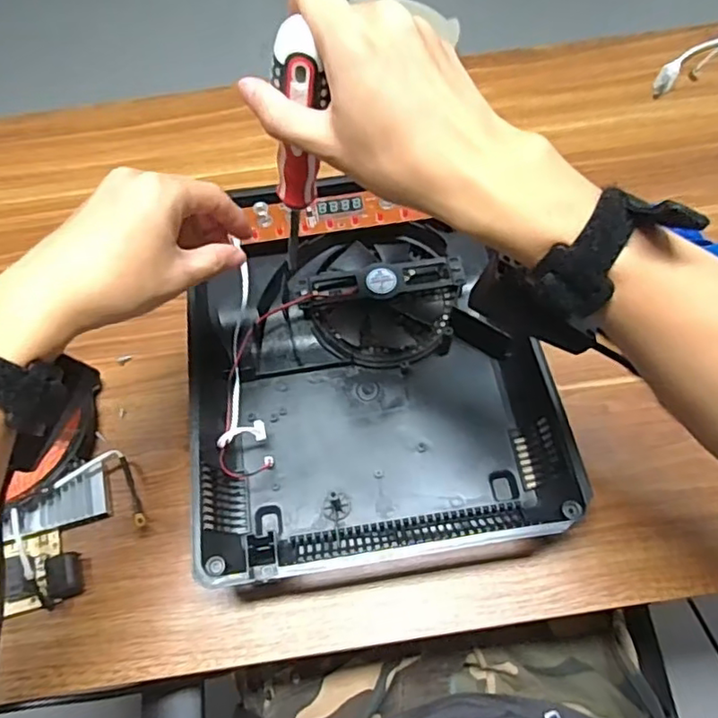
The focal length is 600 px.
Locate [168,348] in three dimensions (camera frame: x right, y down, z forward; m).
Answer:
(-0.176, -0.010, 0.553)

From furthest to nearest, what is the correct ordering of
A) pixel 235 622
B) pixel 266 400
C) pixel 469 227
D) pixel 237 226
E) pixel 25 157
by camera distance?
pixel 25 157 > pixel 266 400 > pixel 235 622 > pixel 237 226 > pixel 469 227

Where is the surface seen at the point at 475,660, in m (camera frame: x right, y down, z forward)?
(0.105, 0.271, 0.532)

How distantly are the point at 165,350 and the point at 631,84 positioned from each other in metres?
0.572

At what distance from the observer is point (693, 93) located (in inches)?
26.21

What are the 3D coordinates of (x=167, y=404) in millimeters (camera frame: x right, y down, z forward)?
(-164, 39, 513)

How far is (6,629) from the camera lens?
0.434 metres

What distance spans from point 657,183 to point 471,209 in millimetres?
430

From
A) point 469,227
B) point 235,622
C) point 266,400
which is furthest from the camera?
point 266,400

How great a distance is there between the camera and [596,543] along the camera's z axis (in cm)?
44.8

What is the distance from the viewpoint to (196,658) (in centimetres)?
42.3

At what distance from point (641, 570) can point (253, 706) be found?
15.50 inches

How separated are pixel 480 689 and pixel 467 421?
26.4cm

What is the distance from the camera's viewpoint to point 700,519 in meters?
0.452

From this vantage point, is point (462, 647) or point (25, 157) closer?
point (462, 647)

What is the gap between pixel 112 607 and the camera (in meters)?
0.443

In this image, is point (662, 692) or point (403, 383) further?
point (662, 692)

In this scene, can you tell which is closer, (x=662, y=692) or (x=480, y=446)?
(x=480, y=446)

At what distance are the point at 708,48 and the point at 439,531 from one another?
2.064 ft

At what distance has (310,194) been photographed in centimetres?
38.0

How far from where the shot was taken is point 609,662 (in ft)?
1.838

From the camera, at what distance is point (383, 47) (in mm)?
279

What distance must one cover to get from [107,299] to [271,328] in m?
0.214
